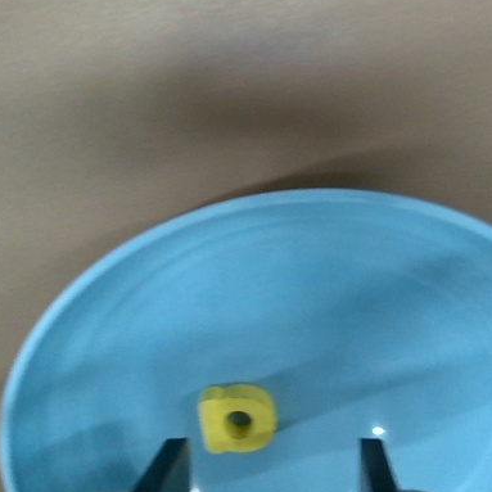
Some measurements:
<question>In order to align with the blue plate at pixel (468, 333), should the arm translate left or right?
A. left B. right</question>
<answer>B.</answer>
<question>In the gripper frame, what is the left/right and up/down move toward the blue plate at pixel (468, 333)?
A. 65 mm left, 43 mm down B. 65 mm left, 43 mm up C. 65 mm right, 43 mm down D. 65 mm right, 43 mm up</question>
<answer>D.</answer>
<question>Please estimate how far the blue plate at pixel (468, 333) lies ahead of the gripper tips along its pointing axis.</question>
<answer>5 mm</answer>
